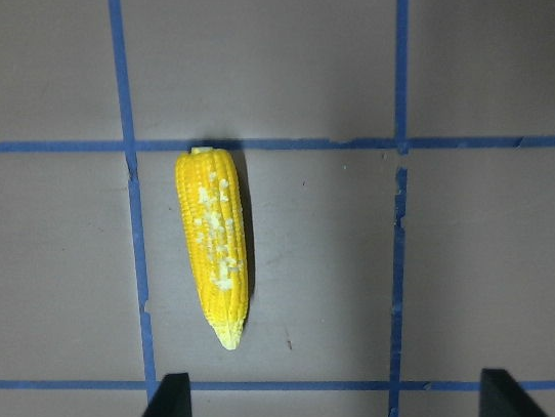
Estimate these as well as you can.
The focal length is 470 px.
I'd like the distance from the camera to the spot at pixel (92, 247). A rough figure will do.
approx. 0.44m

What's the length of the vector from the spot at pixel (423, 15) to the spot at pixel (197, 86)? A rough figure will do.
approx. 0.19m

how far away is the spot at pixel (155, 211) from the camera in this shot
A rough figure will do.
approx. 0.42m

Please report the distance between the lens and the spot at pixel (224, 43). A rough figure will do.
approx. 0.39m

